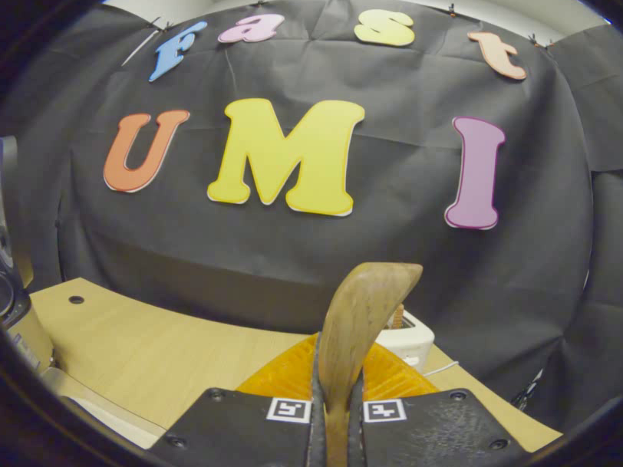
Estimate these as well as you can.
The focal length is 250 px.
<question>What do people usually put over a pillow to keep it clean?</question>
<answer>A pillowcase</answer>
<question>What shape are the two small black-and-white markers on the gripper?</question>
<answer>Roughly rectangular</answer>
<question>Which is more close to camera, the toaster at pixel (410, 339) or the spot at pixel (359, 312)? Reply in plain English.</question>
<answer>Of the toaster at pixel (410, 339) and the spot at pixel (359, 312), the camera is closer to the spot at pixel (359, 312).</answer>
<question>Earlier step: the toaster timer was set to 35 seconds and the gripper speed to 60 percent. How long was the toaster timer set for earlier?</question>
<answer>The toaster timer was set to 35 seconds.</answer>
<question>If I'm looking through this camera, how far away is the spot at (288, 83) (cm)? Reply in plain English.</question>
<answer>The scene depth at the spot at (288, 83) is 54.6 cm.</answer>
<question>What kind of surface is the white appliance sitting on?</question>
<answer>A light wood-coloured tabletop</answer>
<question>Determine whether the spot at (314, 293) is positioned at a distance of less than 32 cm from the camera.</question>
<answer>no</answer>
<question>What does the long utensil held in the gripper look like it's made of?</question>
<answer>It looks like it's made of wood, with visible grain.</answer>
